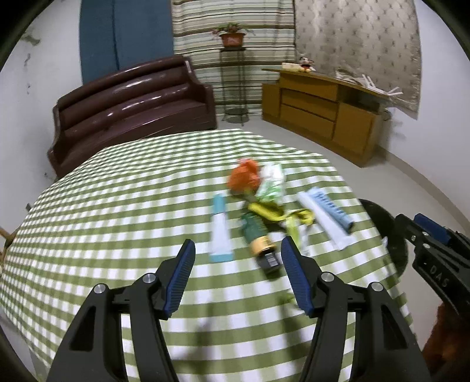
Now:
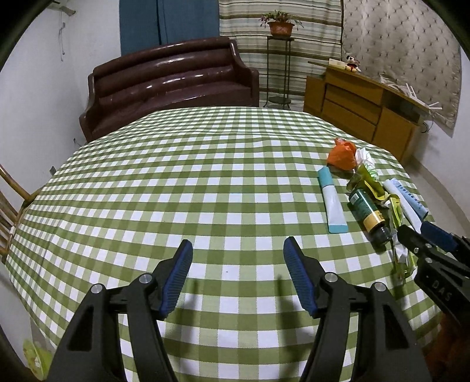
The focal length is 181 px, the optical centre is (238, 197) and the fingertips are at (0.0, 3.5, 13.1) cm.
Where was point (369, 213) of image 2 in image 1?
[252, 240]
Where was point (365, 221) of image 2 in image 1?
[249, 248]
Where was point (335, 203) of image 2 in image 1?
[221, 232]
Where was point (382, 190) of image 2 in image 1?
[284, 208]
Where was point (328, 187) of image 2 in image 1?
[217, 215]
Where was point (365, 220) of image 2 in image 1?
[249, 247]
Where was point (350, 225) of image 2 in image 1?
[236, 252]
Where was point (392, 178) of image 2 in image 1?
[312, 187]
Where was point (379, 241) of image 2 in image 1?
[264, 268]
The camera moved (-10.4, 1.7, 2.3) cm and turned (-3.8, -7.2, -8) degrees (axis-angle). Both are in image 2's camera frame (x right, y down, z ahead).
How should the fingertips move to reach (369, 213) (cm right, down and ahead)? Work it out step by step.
Same point in image 1: (252, 240)
Lens distortion: too large to triangulate
Depth by eye ≈ 15.0 cm
Right of the camera ≈ 13.6 cm
Down from the camera ≈ 1.6 cm
Offset = (right, down, depth) − fingertips = (13.6, 1.6, 15.0) − (0.0, 3.5, 13.1) = (13.6, -1.9, 1.9) cm
Between the fingers? no
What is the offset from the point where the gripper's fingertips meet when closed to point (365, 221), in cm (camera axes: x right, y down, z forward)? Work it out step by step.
Same point in image 1: (249, 248)
Lens distortion: too large to triangulate
Depth by eye ≈ 15.2 cm
Right of the camera ≈ 13.2 cm
Down from the camera ≈ 2.5 cm
Offset = (right, down, depth) − fingertips = (13.2, 2.5, 15.2) − (0.0, 3.5, 13.1) = (13.2, -1.0, 2.1) cm
Between the fingers? no
